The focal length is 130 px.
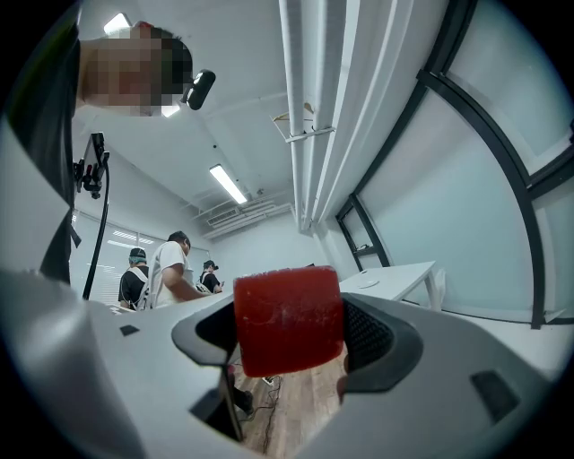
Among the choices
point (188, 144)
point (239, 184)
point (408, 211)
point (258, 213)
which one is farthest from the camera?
point (258, 213)

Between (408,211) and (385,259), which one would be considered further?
(385,259)

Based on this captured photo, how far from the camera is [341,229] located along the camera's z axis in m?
2.826

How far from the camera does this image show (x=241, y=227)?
4.144m

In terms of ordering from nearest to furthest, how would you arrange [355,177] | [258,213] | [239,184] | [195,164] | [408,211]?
[408,211] → [355,177] → [195,164] → [239,184] → [258,213]

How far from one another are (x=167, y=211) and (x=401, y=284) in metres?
4.032

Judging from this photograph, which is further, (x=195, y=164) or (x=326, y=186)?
(x=195, y=164)

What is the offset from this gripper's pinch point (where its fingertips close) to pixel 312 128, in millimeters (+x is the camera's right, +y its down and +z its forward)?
(196, -904, 890)

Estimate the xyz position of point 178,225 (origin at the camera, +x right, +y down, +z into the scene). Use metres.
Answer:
(-2.739, -0.077, 2.796)

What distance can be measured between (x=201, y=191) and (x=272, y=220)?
2122 millimetres

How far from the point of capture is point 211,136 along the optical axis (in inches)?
72.55

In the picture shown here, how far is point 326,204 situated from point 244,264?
2871 mm

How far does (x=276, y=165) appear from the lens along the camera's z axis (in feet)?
9.764

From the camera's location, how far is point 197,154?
2.031m

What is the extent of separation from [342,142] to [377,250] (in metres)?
1.492

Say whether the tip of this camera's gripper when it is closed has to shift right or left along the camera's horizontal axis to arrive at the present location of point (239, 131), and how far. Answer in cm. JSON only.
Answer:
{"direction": "left", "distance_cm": 86.1}

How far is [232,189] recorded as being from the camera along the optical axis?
2.476 m

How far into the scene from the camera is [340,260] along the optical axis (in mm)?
2774

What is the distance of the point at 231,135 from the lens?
1.965 m

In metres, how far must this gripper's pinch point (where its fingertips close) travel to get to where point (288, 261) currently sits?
3.782

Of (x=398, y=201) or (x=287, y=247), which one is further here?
(x=287, y=247)

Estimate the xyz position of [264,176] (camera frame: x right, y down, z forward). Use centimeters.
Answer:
(-64.2, -128.6, 317.4)

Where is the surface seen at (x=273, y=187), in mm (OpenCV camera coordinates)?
(-485, -1149, 3717)

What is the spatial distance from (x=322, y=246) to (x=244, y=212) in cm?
235.7

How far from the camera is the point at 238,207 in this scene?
3550 millimetres

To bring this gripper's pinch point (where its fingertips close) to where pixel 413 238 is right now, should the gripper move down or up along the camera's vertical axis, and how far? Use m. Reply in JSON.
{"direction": "down", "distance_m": 0.056}

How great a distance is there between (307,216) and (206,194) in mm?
2537
